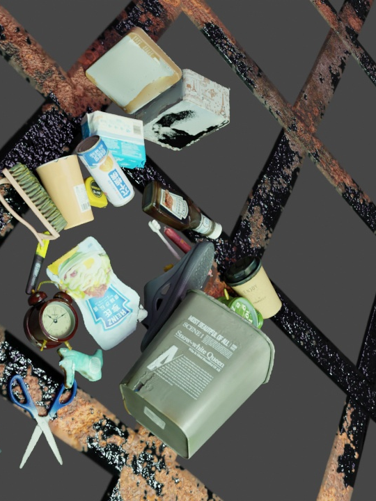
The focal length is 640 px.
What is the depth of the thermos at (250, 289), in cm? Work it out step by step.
Opposite edges: (233, 263), (280, 309)
True span parallel to the image plane ≈ 14.4 cm
Span in the image = √((280 - 233)² + (309 - 263)²) = 66 px
Distance from the camera = focal length × true span / span in the image = 640 × 14.4 / 66 = 139.6 cm
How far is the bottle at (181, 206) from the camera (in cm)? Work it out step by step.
Opposite edges: (142, 193), (220, 235)
True span parallel to the image plane ≈ 18.8 cm
Span in the image = √((220 - 142)² + (235 - 193)²) = 89 px
Distance from the camera = focal length × true span / span in the image = 640 × 18.8 / 89 = 135.2 cm
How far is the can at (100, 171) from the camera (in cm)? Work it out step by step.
Opposite edges: (84, 139), (126, 204)
True span parallel to the image plane ≈ 14.5 cm
Span in the image = √((126 - 84)² + (204 - 139)²) = 77 px
Distance from the camera = focal length × true span / span in the image = 640 × 14.5 / 77 = 120.5 cm
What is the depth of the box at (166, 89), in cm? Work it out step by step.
Opposite edges: (119, 41), (208, 134)
True span parallel to the image plane ≈ 26.2 cm
Span in the image = √((208 - 119)² + (134 - 41)²) = 129 px
Distance from the camera = focal length × true span / span in the image = 640 × 26.2 / 129 = 130.0 cm
